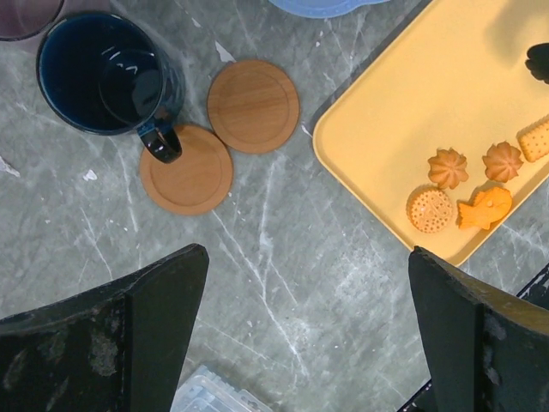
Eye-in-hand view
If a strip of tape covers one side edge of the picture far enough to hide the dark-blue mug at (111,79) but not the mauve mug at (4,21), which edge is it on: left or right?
Right.
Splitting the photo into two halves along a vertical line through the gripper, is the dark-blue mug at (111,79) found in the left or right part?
Left.
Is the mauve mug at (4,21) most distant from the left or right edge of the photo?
Right.
